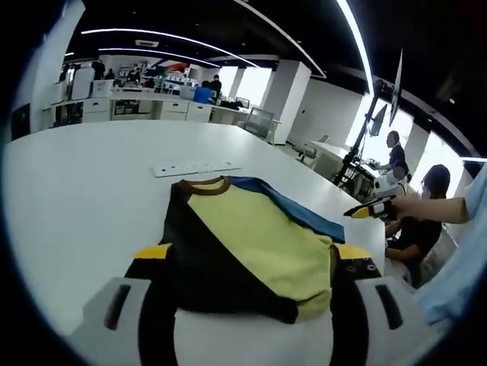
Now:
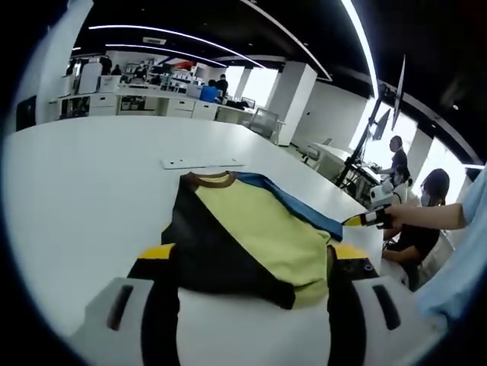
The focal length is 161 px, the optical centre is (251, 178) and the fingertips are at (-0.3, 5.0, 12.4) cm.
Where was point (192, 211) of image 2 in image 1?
[184, 223]
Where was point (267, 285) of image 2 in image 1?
[267, 303]
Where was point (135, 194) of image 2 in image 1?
[125, 206]
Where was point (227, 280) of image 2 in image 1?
[224, 299]
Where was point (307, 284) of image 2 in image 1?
[310, 298]
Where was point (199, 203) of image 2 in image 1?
[192, 213]
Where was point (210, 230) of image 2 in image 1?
[204, 244]
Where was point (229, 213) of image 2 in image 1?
[224, 224]
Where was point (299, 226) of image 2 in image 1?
[299, 233]
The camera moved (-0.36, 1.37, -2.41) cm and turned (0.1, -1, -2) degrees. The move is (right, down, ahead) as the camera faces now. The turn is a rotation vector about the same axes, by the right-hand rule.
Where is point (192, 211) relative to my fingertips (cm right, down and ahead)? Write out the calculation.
Match in image 1: (184, 223)
Lens distortion: too large to triangulate
Estimated depth: about 27.4 cm
Right of the camera: about -10.8 cm
Down from the camera: about 6.0 cm
Offset = (right, down, depth) - fingertips = (-10.8, 6.0, 27.4) - (-0.3, 5.0, 12.4) = (-10.5, 1.0, 15.0) cm
Is that point where the fingertips would close? no
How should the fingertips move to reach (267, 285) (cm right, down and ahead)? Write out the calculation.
Match in image 1: (267, 303)
Lens distortion: too large to triangulate
Estimated depth: about 18.0 cm
Right of the camera: about 2.2 cm
Down from the camera: about 14.2 cm
Offset = (right, down, depth) - fingertips = (2.2, 14.2, 18.0) - (-0.3, 5.0, 12.4) = (2.5, 9.2, 5.6) cm
Is that point where the fingertips would close? no
